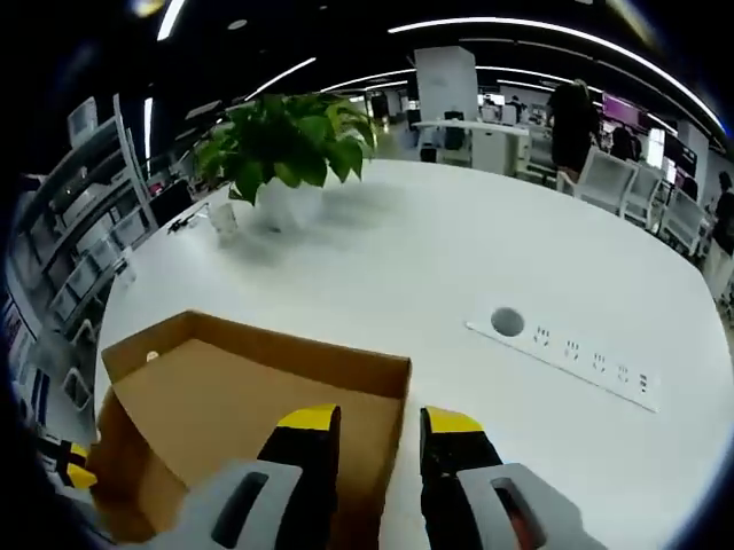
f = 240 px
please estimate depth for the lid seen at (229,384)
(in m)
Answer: Approximately 0.201 m
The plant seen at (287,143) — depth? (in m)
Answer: Approximately 0.331 m
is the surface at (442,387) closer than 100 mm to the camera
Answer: No
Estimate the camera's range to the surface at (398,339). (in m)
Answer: Approximately 0.252 m
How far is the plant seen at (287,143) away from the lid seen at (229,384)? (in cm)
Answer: Approximately 36.9 cm
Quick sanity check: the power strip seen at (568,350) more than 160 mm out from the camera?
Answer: Yes
